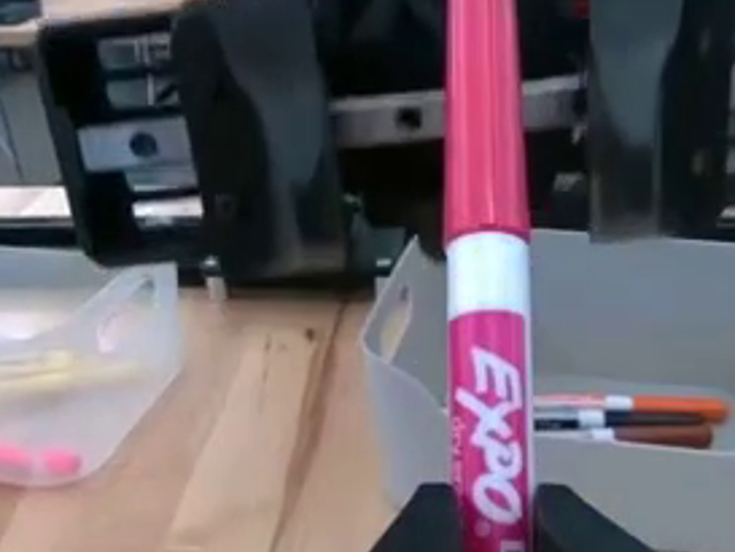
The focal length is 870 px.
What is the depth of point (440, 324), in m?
0.46
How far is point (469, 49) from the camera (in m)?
0.12
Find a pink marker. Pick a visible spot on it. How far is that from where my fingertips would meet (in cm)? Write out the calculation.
Where the fingertips would meet: pixel (502, 534), depth ≈ 11.0 cm
Pink marker: pixel (483, 348), depth ≈ 10.8 cm
Ahead = object depth - fingertip depth = 10.8 - 11.0 = -0.2 cm
Right of the fingertips ≈ -0.3 cm
Down from the fingertips ≈ -2.3 cm
Total distance = √(ahead² + right² + down²) = √((-0.2)² + (-0.3)² + (-2.3)²) = 2.3 cm
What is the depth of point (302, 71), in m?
0.17
